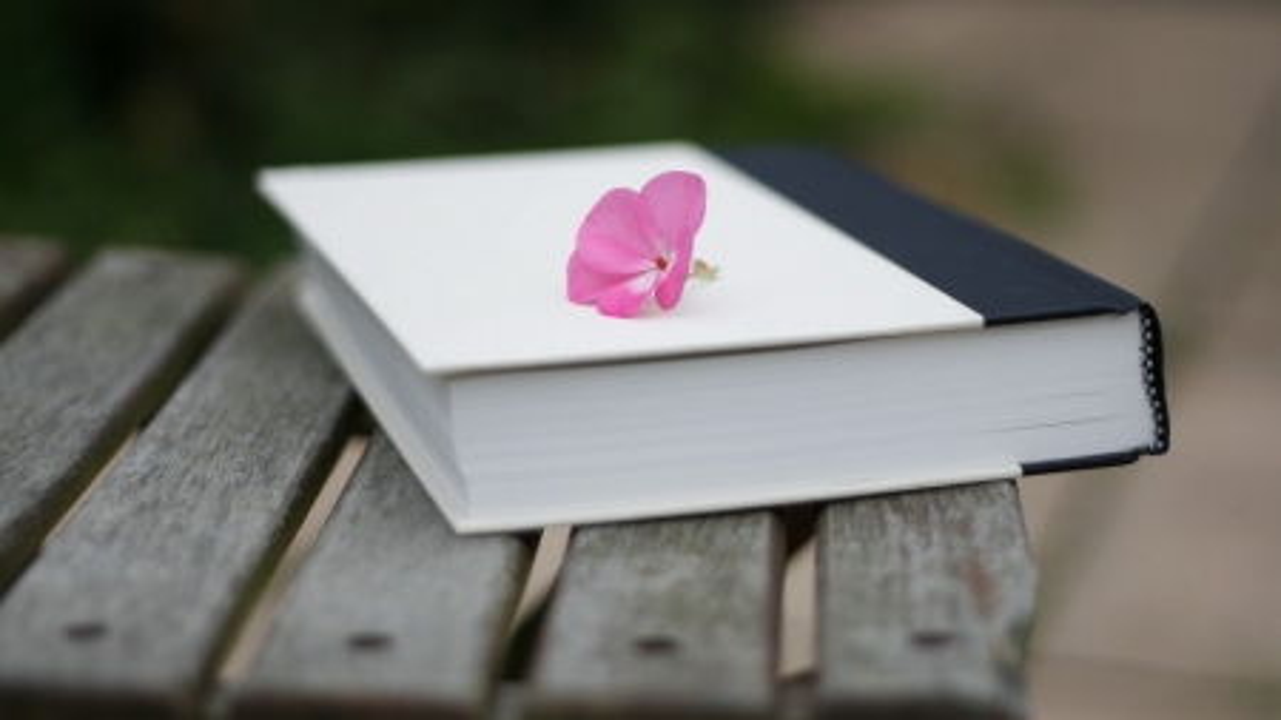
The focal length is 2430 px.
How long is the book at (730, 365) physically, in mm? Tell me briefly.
The longest side of the book at (730, 365) is approximately 216 mm.
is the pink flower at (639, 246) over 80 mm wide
No
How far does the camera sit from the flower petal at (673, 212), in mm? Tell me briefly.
In camera coordinates, the flower petal at (673, 212) has a depth of 631 mm.
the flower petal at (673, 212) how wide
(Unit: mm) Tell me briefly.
From the image, the width of the flower petal at (673, 212) is estimated at 15 mm.
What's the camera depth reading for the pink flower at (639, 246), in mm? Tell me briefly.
In this image, the depth of the pink flower at (639, 246) is roughly 620 mm.
